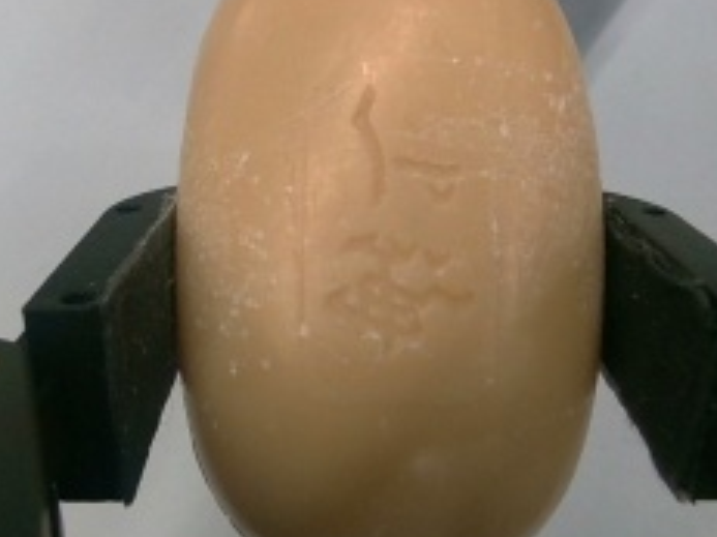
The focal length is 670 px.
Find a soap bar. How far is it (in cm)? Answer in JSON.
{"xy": [389, 187], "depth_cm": 8.2}
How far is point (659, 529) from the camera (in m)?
0.182
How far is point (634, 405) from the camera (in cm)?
9.1
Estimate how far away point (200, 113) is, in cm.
9.3
